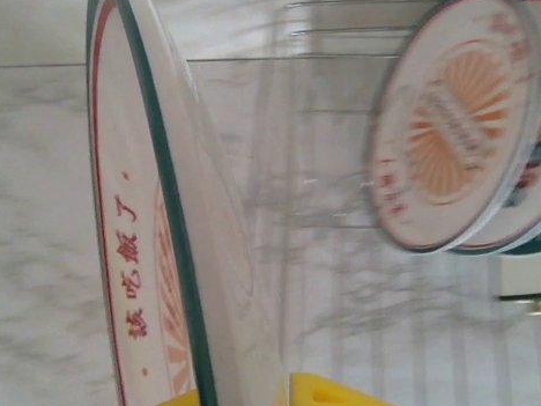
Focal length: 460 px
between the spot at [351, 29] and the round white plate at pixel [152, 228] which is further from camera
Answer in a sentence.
The spot at [351, 29] is farther.
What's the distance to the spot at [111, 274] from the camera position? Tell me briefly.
Somewhere near 21.0 centimetres.
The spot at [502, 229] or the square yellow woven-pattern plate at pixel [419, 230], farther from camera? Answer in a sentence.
I'd need a view that shows the square yellow woven-pattern plate, and this one doesn't.
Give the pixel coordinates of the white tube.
I don't see a white tube.
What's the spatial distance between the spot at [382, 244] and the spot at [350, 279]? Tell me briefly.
Estimated: 4.1 centimetres.
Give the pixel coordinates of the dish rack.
[308, 112]
